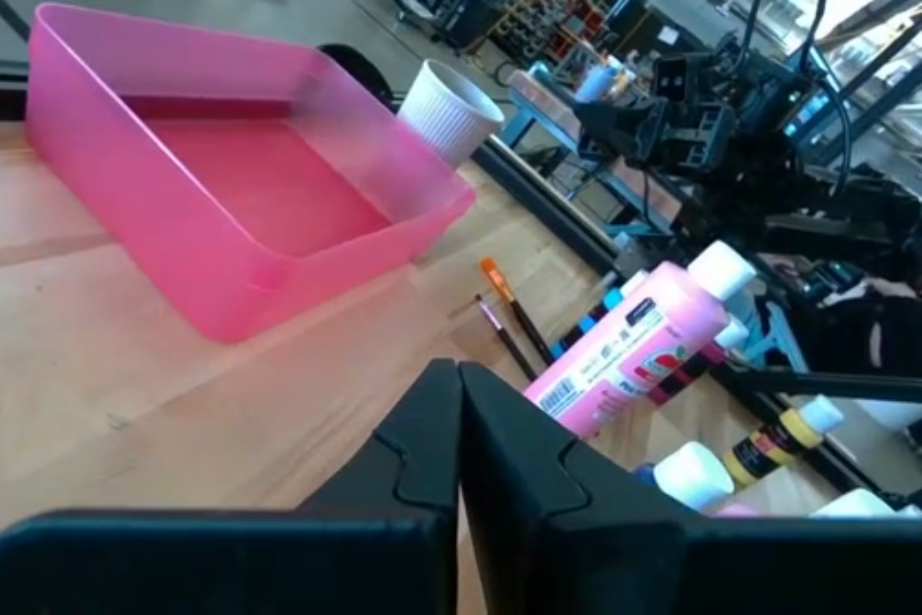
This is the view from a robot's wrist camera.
The white cap at <691, 475> lies ahead of the gripper tips, along the gripper axis, by 12.3 centimetres.
Before approaching the white cap at <691, 475>, the arm must first move 12.1 centimetres to the right and 11.1 centimetres down.
Measured at the fingertips, my distance to the pink bottle at <670, 316> is 25.8 centimetres.
